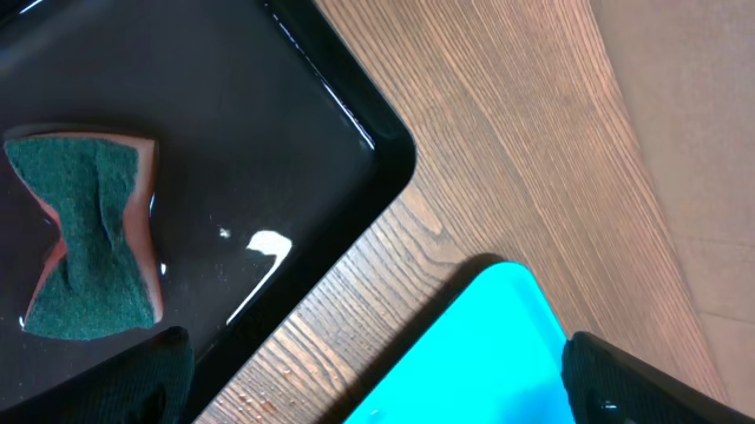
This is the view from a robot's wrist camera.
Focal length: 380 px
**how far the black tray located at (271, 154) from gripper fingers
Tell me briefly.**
Approximately 15.9 cm.

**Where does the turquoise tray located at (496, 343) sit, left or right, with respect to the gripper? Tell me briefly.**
Right for the turquoise tray located at (496, 343).

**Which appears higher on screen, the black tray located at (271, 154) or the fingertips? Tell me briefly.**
In the picture, the black tray located at (271, 154) appears higher than the fingertips.

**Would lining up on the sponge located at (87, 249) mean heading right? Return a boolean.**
False

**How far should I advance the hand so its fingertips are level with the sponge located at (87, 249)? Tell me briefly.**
7.0 cm or so.

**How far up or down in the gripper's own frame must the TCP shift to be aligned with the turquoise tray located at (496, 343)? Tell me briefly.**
Shift 18.2 cm down.

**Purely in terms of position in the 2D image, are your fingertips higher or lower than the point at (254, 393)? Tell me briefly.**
The fingertips are higher in the 2D image.

